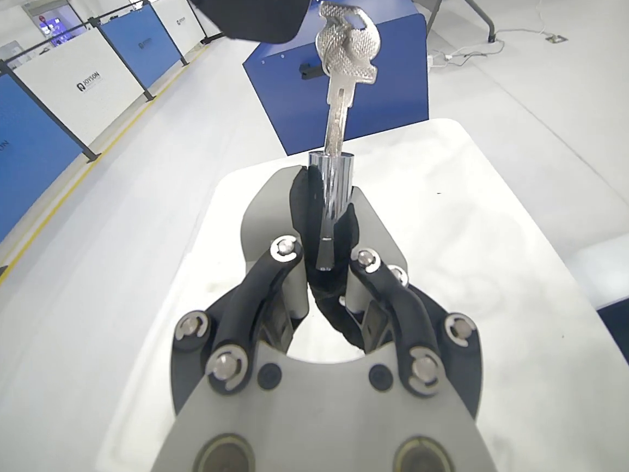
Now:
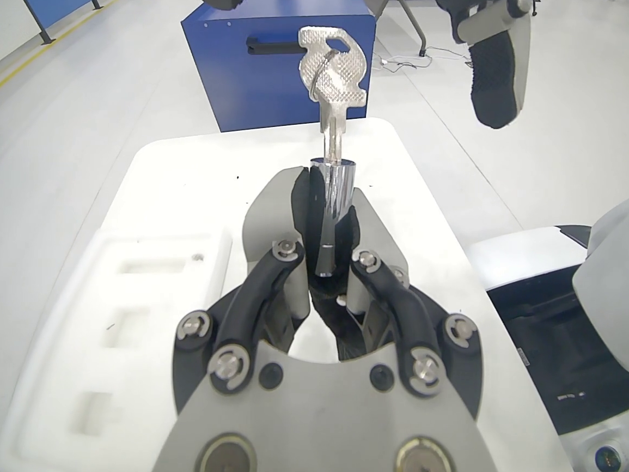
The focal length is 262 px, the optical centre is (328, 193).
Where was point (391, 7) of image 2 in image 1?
[449, 0]
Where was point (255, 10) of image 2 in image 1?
[304, 37]
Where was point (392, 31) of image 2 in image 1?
[453, 23]
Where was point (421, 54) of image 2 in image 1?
[491, 40]
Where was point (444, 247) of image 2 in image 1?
[536, 258]
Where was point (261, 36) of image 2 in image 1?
[312, 61]
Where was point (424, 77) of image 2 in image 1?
[497, 64]
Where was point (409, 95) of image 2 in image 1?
[481, 87]
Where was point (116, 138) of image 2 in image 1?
[208, 171]
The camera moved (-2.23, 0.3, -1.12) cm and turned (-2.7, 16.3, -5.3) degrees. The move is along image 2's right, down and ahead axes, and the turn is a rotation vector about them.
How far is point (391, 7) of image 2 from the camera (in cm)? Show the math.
Match in image 1: (449, 0)
Lens distortion: too large to triangulate
Estimated depth ≈ 349.4 cm
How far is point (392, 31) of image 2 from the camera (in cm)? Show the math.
Match in image 1: (453, 23)
Lens distortion: small
Corrected for the turn = (453, 23) rotated by (2.7, -16.3, 5.3) degrees = (387, 31)
Parallax in x = 387 - 392 = -5 px, too small to triangulate
Estimated depth ≈ 283.4 cm
